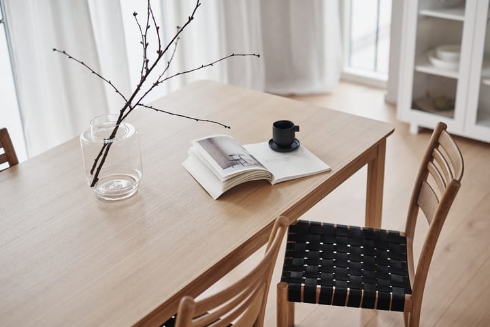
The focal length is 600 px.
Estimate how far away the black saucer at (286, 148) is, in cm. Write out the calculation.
Opposite edges: (268, 145), (299, 145)
Physical span ≈ 10.3 cm
Span in the image = 299 − 268 = 31 px
Distance = focal length × physical span ÷ span in the image = 600 × 10.3 ÷ 31 = 199.4 cm
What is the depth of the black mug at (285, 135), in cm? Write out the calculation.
Opposite edges: (285, 119), (285, 148)
Physical span ≈ 9.3 cm
Span in the image = 148 − 119 = 29 px
Distance = focal length × physical span ÷ span in the image = 600 × 9.3 ÷ 29 = 192.4 cm
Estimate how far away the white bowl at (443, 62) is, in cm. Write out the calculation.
Opposite edges: (428, 56), (458, 68)
Physical span ≈ 18.0 cm
Span in the image = √((458 − 428)² + (68 − 56)²) = 32 px
Distance = focal length × physical span ÷ span in the image = 600 × 18.0 ÷ 32 = 337.5 cm
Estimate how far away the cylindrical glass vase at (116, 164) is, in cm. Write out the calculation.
Opposite edges: (111, 114), (111, 200)
Physical span ≈ 25.7 cm
Span in the image = 200 − 114 = 86 px
Distance = focal length × physical span ÷ span in the image = 600 × 25.7 ÷ 86 = 179.3 cm
